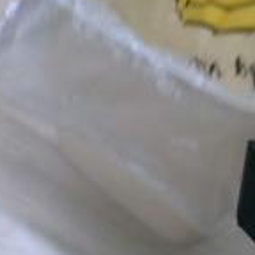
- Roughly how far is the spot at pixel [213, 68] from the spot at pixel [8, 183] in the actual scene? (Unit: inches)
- 7.8 inches.
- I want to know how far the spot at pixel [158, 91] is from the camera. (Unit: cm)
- 20.1 centimetres.
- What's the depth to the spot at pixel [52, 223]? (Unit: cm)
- 27.3 centimetres.
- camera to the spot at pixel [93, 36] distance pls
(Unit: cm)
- 20.6 centimetres.
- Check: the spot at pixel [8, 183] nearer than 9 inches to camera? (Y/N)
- N.
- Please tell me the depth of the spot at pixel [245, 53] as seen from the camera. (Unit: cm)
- 32.1 centimetres.
